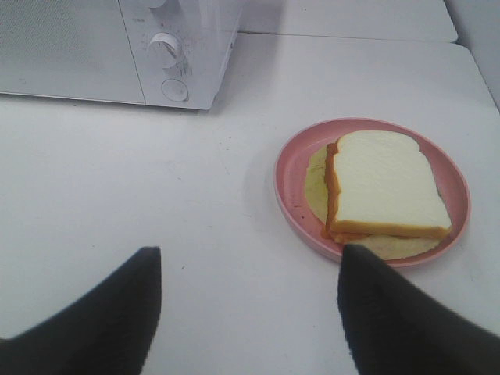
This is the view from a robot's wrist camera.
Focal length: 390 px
How far is it from the fingertips to the sandwich near column 387, row 191? -> Around 0.304 metres, I'd say.
How should I move, left or right, to get my gripper in line with the round pink plate near column 457, row 183? -> The round pink plate near column 457, row 183? right.
Is the gripper going to be short of the round pink plate near column 457, row 183 even after moving 0.65 metres in the direction it points? -> nope
